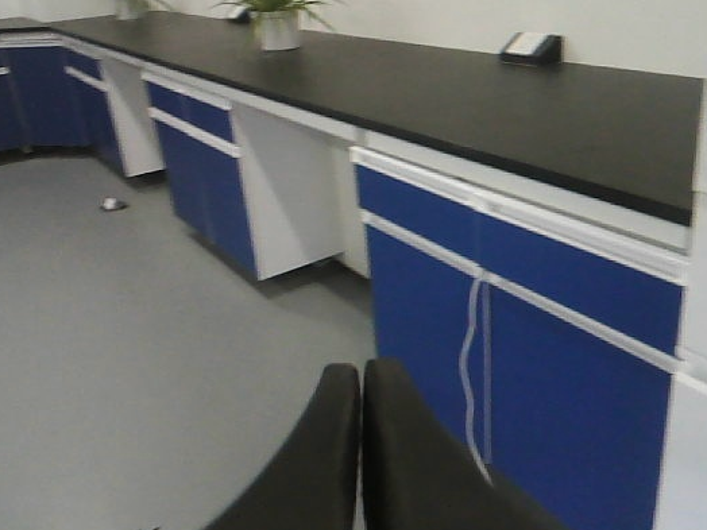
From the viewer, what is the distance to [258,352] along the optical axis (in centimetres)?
198.4

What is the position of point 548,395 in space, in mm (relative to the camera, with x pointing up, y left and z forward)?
(-228, -340, 1171)

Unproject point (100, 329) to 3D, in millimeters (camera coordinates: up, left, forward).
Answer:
(-207, 811, 2167)

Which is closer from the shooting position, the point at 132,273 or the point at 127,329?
the point at 127,329

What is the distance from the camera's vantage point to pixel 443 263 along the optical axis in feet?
4.265

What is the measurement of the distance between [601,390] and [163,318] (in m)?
1.523

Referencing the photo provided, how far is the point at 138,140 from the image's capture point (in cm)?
329.6

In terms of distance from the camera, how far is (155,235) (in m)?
2.831

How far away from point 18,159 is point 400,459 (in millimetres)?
4487

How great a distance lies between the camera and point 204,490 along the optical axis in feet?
4.961

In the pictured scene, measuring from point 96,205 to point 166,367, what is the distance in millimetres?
1554

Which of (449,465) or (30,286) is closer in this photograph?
(449,465)

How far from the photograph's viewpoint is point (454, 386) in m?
1.430

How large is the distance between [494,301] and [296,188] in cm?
111.0

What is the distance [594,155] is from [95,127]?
3.183m

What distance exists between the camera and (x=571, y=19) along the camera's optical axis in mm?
1620

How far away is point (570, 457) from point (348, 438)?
1203 millimetres

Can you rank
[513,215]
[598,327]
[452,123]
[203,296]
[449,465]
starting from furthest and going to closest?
1. [203,296]
2. [452,123]
3. [513,215]
4. [598,327]
5. [449,465]

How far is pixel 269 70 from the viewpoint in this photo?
1.925 meters

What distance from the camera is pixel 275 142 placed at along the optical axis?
2.067 metres

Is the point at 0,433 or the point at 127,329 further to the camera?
the point at 127,329

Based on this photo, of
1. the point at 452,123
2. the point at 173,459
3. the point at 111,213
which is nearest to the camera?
the point at 452,123

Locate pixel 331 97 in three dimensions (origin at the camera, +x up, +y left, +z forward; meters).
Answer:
(0.392, 0.052, 1.548)
